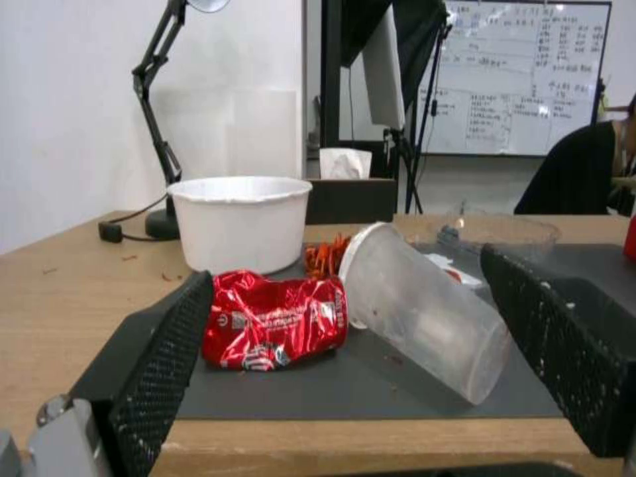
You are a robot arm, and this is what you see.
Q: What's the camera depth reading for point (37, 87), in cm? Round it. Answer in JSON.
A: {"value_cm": 78}
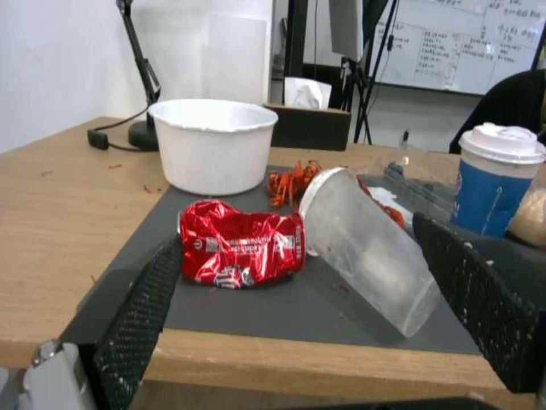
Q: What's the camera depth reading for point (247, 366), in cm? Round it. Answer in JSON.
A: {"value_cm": 22}
